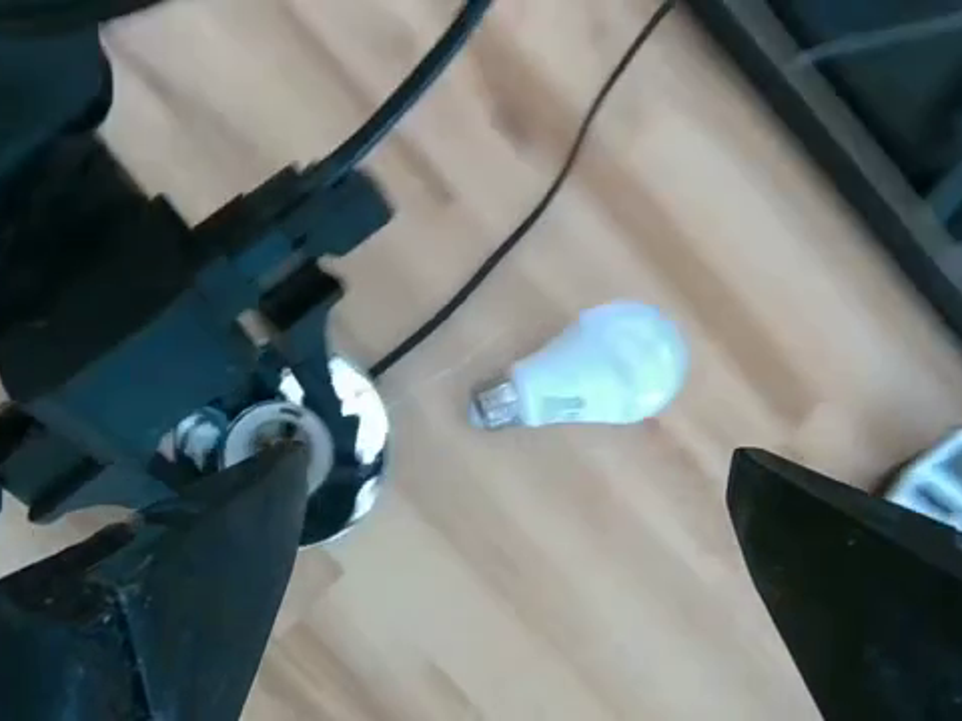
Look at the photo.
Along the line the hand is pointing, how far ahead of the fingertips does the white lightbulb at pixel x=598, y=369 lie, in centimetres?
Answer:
18.8
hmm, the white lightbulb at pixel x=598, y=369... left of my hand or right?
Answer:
right
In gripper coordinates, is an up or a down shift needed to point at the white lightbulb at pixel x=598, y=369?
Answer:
down
